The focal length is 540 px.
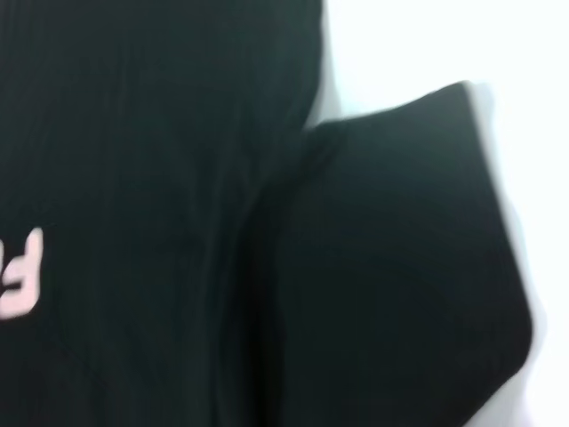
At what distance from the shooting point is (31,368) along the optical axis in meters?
0.31

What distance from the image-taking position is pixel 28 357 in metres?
0.31

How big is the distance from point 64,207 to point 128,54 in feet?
0.34

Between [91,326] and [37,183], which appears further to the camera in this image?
[37,183]

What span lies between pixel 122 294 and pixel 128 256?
20 millimetres

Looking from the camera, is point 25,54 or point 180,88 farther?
point 25,54

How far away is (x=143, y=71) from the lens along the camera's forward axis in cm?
32.8

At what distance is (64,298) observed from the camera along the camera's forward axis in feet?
1.01

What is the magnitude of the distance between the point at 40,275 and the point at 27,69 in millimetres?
158

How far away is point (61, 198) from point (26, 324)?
77mm

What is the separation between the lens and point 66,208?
0.33m

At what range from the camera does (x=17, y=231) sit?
1.129 feet

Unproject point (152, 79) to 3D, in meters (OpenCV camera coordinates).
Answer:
(-0.082, -0.081, 0.323)

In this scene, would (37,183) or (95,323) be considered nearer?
(95,323)

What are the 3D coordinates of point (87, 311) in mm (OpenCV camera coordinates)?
(-111, 53, 298)

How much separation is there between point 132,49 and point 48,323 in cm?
17.2

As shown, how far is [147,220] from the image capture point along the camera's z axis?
0.29 m

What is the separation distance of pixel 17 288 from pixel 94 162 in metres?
0.09

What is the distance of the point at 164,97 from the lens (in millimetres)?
314

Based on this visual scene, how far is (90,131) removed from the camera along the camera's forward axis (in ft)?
1.10

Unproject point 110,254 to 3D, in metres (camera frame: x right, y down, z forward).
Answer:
(-0.099, 0.022, 0.301)
